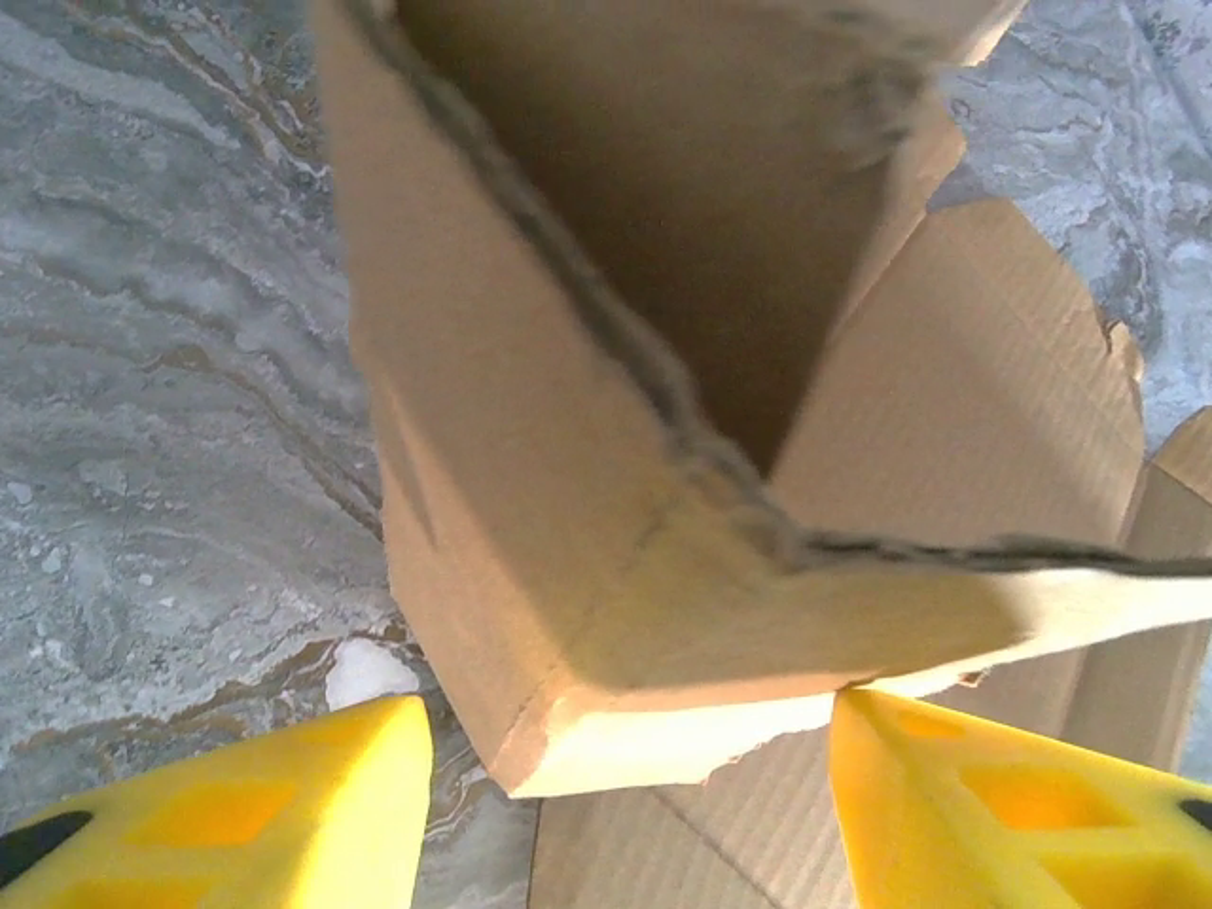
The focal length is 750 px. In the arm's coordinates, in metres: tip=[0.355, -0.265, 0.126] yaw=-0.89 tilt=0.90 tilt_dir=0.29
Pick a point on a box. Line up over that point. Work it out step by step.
Box: at (940, 487)
Spot straight below the gripper: (438, 735)
Error right in the image ≈ 0.177 m
Error up in the image ≈ 0.087 m
Image right, in the arm's axes = (cos(yaw), sin(yaw)) = (cos(-0.89), sin(-0.89)) = (0.629, -0.777)
Image up, in the arm's axes = (-sin(yaw), cos(yaw)) = (0.777, 0.629)
Move = error right × image right + error up × image up = 0.177 × (0.629, -0.777) + 0.087 × (0.777, 0.629) = (0.179, -0.083) m
Goal = tip + move = (0.355, -0.265) + (0.179, -0.083) = (0.534, -0.348) m
Length of the move = √(0.179² + (-0.083)²) = 0.197 m
Lined up before the move (within 0.02 m)? 0.197 ≥ 0.02, so no
